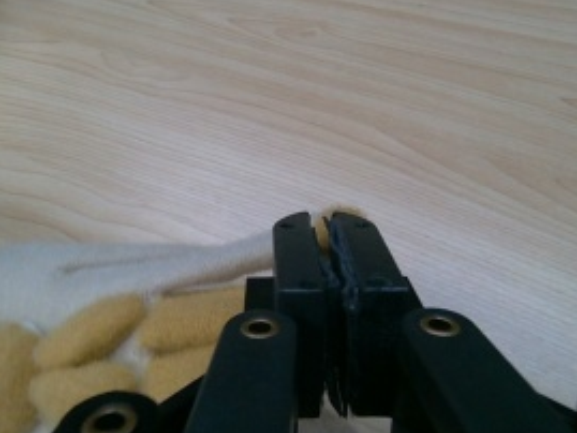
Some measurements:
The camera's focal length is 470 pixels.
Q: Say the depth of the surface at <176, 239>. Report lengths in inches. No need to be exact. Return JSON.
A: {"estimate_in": 9}
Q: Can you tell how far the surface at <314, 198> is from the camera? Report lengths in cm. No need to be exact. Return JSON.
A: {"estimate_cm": 24}
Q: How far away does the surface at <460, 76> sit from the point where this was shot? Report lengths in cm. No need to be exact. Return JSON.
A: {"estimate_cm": 27}
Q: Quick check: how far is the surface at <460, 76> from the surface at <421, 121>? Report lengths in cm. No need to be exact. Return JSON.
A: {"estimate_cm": 4}
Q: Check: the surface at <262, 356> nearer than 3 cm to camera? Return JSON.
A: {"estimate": false}
